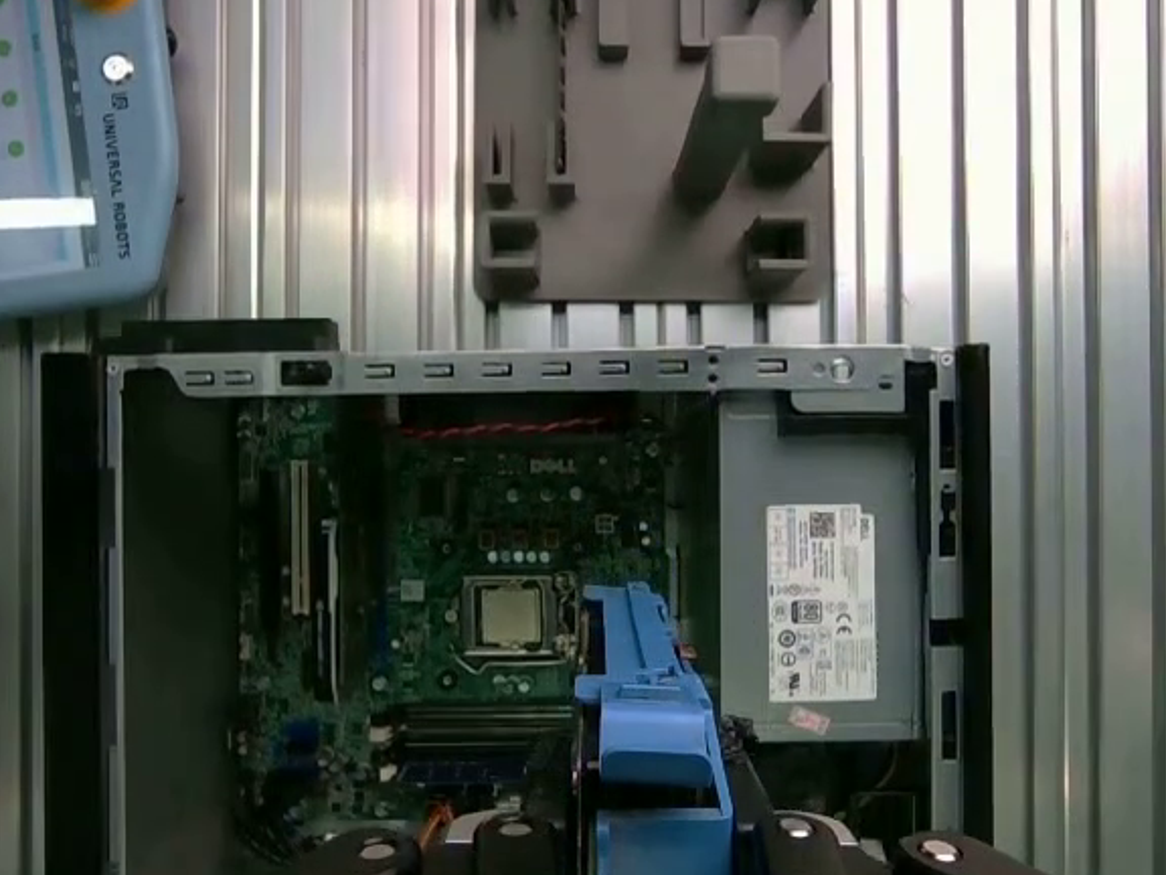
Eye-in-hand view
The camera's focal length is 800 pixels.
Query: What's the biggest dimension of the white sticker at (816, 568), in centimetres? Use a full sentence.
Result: End to end, the white sticker at (816, 568) spans about 7.7 centimetres.
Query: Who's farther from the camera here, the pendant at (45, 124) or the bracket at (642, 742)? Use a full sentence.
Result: Between the pendant at (45, 124) and the bracket at (642, 742), the greater distance from the camera belongs to the pendant.
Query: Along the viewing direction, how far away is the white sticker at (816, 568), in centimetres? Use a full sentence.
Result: The white sticker at (816, 568) appears at a camera distance of 31.5 centimetres.
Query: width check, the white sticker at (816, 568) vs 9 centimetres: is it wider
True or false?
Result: false
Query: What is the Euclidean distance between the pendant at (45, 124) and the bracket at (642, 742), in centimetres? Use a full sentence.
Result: In the real scene, the pendant at (45, 124) and the bracket at (642, 742) are separated by 49.2 centimetres, point to point.
